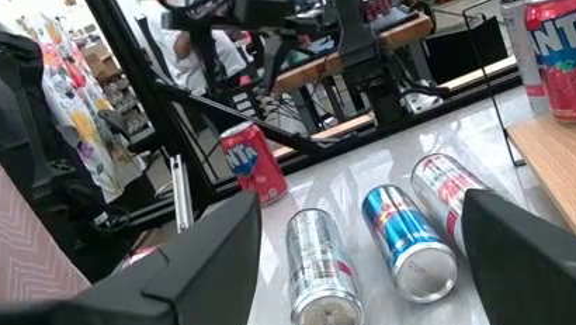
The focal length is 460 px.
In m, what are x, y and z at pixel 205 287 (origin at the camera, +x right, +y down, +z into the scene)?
(-0.012, 0.019, 0.071)

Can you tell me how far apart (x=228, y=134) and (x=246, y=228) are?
0.603 metres

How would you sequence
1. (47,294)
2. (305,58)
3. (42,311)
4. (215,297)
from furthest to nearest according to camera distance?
(47,294), (305,58), (215,297), (42,311)

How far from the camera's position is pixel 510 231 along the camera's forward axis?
79 millimetres

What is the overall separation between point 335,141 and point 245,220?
70.5cm

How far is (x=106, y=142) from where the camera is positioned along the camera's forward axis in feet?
12.051

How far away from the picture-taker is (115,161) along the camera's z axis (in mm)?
3718

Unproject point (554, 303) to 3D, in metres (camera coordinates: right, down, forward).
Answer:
(0.040, 0.021, 0.067)

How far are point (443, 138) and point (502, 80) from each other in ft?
0.574

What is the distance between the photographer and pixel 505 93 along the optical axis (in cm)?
69.1

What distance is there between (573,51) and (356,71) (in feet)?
1.203

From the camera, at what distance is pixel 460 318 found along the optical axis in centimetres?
32.3

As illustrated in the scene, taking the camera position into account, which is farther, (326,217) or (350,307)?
(326,217)

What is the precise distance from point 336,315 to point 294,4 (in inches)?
13.32

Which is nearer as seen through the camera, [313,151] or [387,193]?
[387,193]

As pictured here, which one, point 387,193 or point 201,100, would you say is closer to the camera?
point 387,193

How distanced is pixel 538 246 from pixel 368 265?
0.381 metres

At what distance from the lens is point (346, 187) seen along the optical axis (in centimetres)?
63.7

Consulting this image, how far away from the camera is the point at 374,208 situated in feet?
1.433

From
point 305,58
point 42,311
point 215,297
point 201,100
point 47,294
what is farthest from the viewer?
point 47,294

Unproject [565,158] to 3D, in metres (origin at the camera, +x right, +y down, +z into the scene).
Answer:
(0.237, -0.003, 0.370)

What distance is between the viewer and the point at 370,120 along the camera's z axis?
818 mm

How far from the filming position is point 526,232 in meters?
0.076
